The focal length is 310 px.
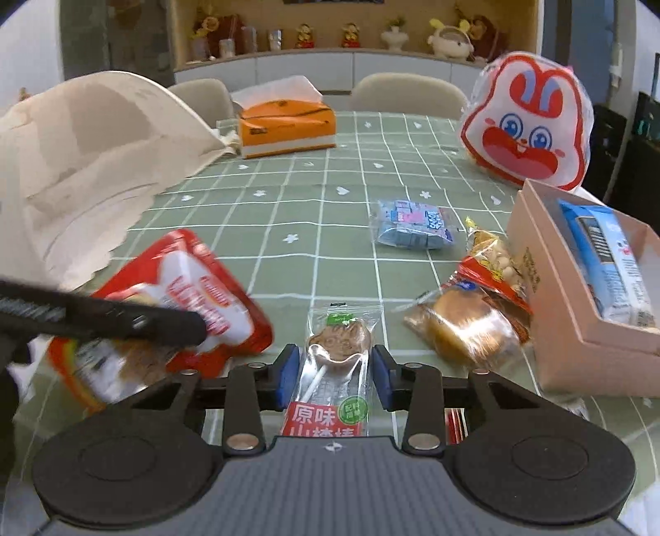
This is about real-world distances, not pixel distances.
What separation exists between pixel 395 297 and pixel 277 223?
0.472 ft

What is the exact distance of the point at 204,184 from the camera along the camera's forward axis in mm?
388

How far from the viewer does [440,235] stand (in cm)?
26.5

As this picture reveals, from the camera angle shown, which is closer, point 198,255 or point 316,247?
point 198,255

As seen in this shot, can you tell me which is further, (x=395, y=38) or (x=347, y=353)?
(x=395, y=38)

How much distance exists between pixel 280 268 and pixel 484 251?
0.541 ft

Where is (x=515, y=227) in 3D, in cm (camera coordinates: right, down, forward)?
(18.3, -5.2, 26.8)

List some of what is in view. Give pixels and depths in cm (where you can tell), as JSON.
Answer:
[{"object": "cream cloth bag", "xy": [82, 156], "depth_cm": 37.2}, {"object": "blue packet", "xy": [606, 263]}, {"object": "peanut packet", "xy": [494, 260], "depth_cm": 22.1}, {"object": "rabbit-face bag", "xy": [527, 120], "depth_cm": 32.9}, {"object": "clear lollipop packet", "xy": [340, 342]}, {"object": "orange tissue box", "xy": [288, 123], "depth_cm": 43.2}]

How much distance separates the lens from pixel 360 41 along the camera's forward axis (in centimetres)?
115.5

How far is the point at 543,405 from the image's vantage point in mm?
61

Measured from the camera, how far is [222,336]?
15.7 centimetres

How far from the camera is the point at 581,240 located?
205mm

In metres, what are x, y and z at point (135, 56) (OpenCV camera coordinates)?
(-1.067, -1.199, 1.061)

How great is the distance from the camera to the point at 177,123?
42.4 cm

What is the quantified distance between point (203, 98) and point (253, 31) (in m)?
0.474

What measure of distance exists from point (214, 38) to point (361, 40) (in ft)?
2.387

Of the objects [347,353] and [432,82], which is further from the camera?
[432,82]

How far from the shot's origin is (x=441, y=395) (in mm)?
76
